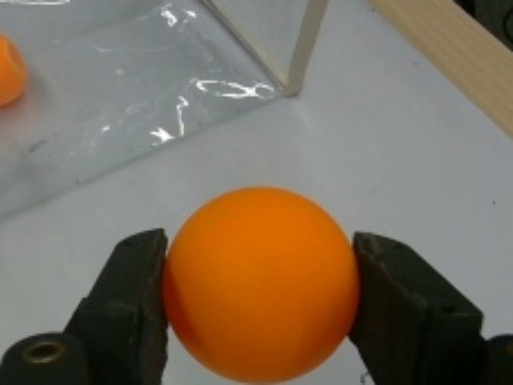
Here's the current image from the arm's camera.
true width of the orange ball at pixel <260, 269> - 4 cm.
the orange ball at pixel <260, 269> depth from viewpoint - 8 cm.
